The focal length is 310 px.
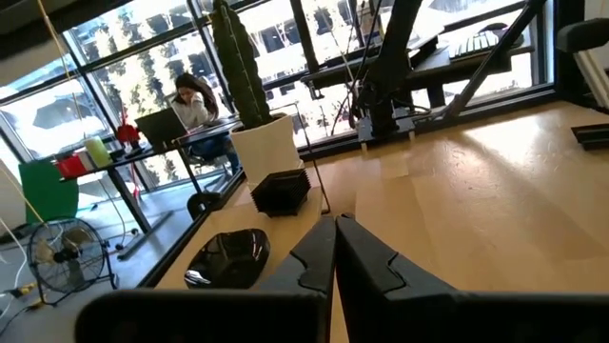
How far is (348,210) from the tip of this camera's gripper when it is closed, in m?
0.386

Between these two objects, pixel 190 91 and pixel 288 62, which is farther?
pixel 288 62

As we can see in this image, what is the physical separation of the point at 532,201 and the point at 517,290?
0.151 meters

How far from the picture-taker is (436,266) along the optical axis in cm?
32.3

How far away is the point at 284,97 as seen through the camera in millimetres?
3314

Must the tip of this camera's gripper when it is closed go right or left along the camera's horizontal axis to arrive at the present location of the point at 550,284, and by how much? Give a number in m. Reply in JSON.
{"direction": "right", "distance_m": 0.200}

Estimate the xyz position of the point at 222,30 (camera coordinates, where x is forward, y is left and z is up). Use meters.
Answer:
(0.551, 0.153, 0.260)

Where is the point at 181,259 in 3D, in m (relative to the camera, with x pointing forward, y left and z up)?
(0.428, 0.176, -0.119)

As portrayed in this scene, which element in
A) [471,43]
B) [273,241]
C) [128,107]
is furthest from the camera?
[128,107]

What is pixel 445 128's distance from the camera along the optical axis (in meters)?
0.679

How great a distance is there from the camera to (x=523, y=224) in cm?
34.0

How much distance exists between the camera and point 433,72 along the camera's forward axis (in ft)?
3.270

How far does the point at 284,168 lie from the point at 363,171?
15.7 cm

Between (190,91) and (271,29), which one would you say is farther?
(271,29)

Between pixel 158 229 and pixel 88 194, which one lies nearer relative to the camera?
pixel 158 229

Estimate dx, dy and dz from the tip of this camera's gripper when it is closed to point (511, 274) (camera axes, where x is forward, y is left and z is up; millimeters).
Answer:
(175, -181, -75)

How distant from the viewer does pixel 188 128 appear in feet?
7.982

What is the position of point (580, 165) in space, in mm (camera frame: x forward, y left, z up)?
(404, -363, 12)

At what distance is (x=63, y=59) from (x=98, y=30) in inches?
18.60

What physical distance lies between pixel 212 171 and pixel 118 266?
129.0 cm

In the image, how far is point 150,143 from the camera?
7.451 feet

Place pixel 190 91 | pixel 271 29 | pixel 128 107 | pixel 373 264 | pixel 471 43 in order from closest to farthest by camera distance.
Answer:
pixel 373 264, pixel 471 43, pixel 190 91, pixel 271 29, pixel 128 107

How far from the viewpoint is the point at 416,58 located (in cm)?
116.8

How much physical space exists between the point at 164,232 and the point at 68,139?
211.7 centimetres

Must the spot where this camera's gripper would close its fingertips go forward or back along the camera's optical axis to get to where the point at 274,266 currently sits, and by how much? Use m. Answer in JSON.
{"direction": "forward", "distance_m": 0.232}

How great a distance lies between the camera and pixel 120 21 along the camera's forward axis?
3243mm

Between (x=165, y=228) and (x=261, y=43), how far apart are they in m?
2.062
